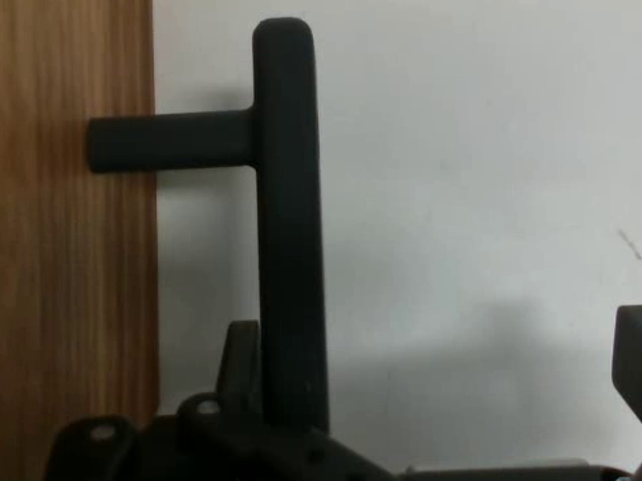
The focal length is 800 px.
**As seen in the photo, which lies farther from the camera: the black bar handle at x=288, y=216 or the point at x=369, y=25? Answer in a sentence.**
It's the point at x=369, y=25.

**How much distance separates the camera from the point at x=134, y=52 (cm)? Tell me briefly.**
About 23.7 cm.

**How far does the camera sit from the point at x=394, y=138 (cm)? Answer in a sentence.**
Its depth is about 24.1 cm.

**I want the depth gap: how far behind the point at x=43, y=102 is the point at x=606, y=203 (cm)? Tell me briefly.**
Around 5.9 cm deeper.

**Please estimate how far the black bar handle at x=288, y=216 lies from the point at x=390, y=264. Use cm. Tell me briefly.**
6.9 cm or so.

**Would you say the point at x=390, y=264 sits under 10 cm away from the camera? (Y/N)**
N

**depth from camera for the point at x=491, y=316
Use cm. Tell me briefly.**
Maybe 23.1 cm.

